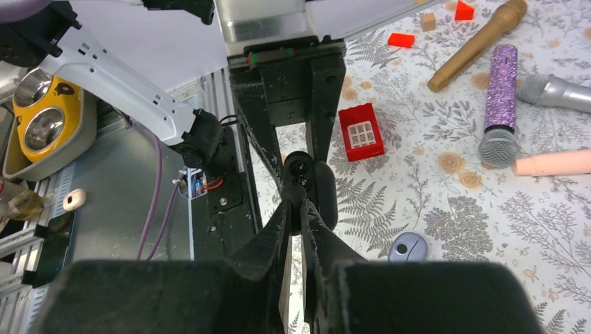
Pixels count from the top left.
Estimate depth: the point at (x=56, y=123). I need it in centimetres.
81.1 centimetres
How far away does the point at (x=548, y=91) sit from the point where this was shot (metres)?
0.455 metres
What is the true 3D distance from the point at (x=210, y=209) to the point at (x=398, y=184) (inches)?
13.8 inches
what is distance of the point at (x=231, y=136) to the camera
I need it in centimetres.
66.1 centimetres
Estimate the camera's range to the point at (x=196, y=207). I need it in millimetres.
599 millimetres
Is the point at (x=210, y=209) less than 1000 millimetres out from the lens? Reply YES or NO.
YES
